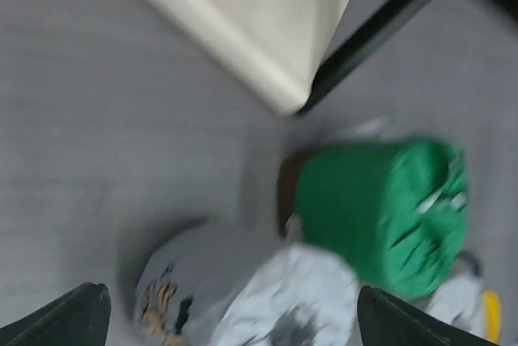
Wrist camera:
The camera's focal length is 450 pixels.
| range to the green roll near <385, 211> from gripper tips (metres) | 0.182 |
